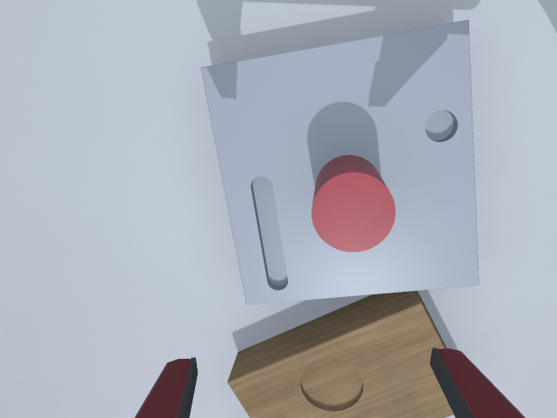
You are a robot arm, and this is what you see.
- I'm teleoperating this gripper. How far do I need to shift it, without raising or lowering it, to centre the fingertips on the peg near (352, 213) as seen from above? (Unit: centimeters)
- 2.3 cm
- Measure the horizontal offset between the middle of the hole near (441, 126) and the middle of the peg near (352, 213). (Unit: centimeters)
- 5.3 cm
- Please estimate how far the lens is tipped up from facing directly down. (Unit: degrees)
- 17 deg
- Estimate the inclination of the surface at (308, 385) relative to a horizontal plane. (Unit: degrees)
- 1 deg
